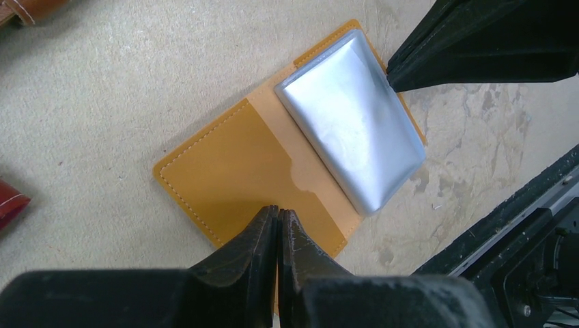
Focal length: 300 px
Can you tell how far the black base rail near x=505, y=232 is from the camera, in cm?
28.8 cm.
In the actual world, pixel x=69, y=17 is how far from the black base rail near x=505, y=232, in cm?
37.0 cm.
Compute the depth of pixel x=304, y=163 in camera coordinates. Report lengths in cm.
16.8 cm.
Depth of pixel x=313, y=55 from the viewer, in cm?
18.0 cm.
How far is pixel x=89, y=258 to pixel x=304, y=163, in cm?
11.0 cm.
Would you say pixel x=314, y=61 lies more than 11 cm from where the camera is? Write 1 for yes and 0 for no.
1
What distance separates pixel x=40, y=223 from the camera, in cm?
11.6 cm.
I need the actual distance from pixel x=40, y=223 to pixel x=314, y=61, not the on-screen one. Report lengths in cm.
14.6 cm.
